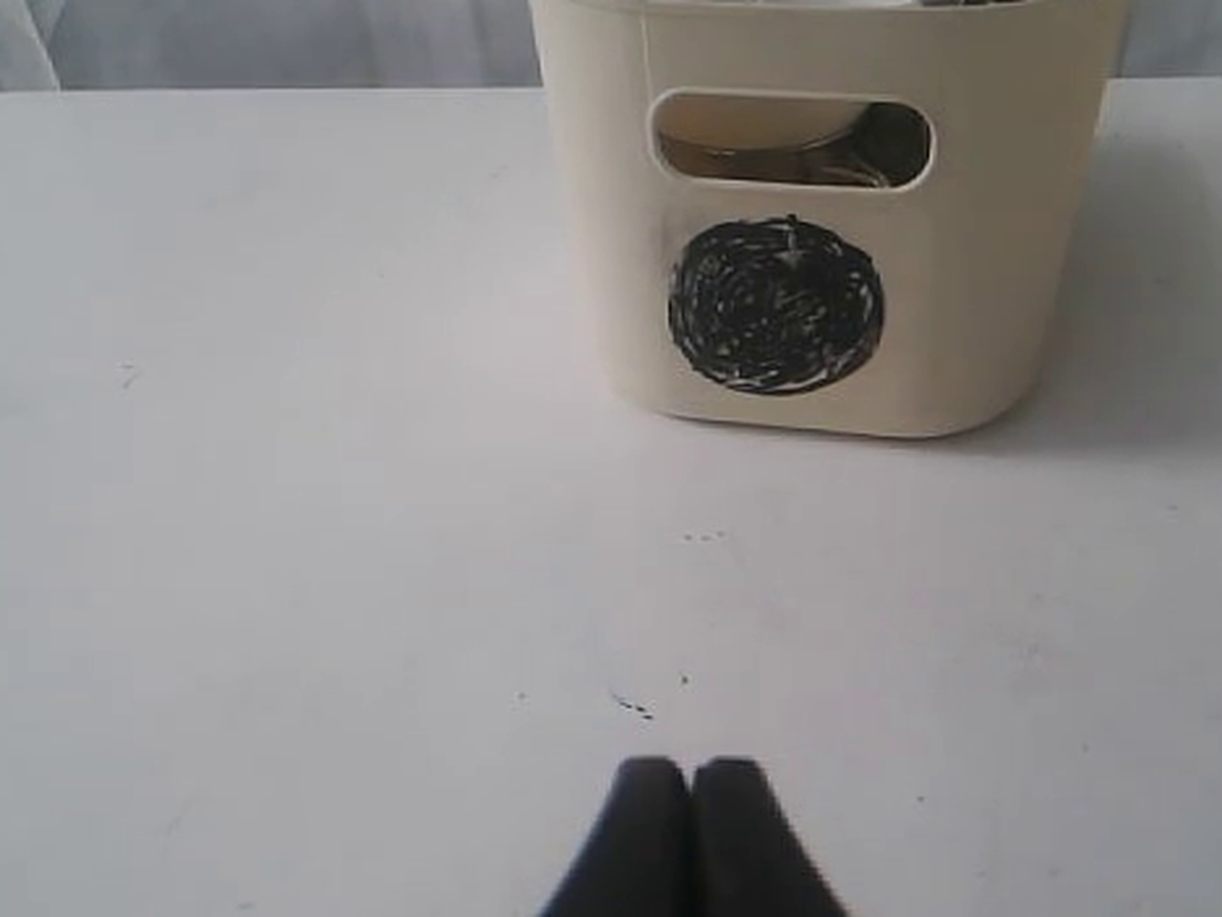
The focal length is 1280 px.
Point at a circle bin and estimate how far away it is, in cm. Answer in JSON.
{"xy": [876, 312], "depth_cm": 38.5}
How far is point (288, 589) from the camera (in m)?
0.378
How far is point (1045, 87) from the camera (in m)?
0.338
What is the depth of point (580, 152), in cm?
37.8
